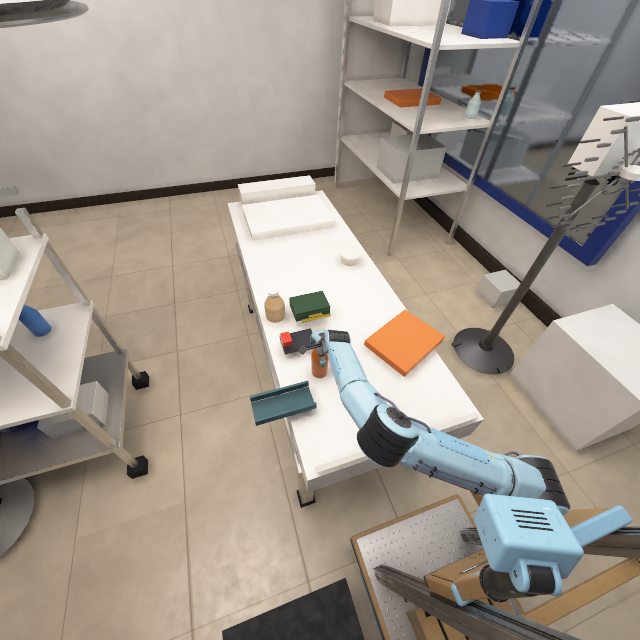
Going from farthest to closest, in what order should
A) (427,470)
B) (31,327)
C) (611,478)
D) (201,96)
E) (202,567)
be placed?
(201,96), (611,478), (202,567), (31,327), (427,470)

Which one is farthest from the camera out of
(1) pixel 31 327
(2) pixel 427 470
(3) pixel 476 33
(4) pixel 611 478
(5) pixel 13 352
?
(3) pixel 476 33

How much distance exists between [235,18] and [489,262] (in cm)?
313.7

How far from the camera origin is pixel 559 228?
1.610 metres

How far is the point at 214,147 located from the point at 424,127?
7.600 ft

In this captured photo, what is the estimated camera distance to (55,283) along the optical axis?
2.739m

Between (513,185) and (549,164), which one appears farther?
(513,185)

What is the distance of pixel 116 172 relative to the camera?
3.456m

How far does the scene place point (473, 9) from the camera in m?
2.176

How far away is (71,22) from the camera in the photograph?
2.619m

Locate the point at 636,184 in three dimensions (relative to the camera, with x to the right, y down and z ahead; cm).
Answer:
(170.7, -73.1, 176.7)

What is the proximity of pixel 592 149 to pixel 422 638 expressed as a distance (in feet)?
6.450

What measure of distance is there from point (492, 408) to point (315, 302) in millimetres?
1410

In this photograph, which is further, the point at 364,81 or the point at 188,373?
the point at 364,81

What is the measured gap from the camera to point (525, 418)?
2.021 m

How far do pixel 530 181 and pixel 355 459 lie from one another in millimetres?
2402

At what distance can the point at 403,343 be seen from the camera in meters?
1.392

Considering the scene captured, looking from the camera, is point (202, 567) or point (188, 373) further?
point (188, 373)

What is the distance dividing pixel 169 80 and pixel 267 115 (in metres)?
0.962

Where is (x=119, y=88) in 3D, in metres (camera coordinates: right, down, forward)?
(-1.831, -2.114, 2.992)

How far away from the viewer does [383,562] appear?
1381 millimetres

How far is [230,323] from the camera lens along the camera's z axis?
8.159 ft

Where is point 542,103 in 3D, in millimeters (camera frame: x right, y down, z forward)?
(1470, -1430, 2164)
